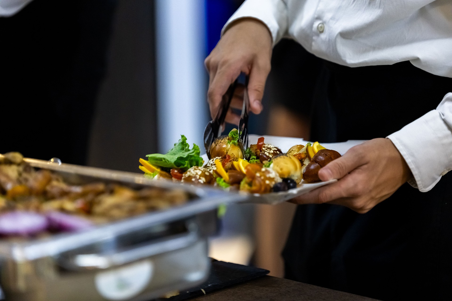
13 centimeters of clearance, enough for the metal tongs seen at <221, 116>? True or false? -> true
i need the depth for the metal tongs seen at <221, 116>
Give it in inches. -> 44.2 inches
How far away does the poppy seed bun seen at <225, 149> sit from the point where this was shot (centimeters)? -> 101.9 centimeters
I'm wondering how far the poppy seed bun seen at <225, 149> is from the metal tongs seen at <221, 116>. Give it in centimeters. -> 11.7 centimeters
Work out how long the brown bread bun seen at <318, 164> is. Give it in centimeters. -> 5.6 centimeters
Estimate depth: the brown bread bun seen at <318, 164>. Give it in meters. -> 0.937 meters
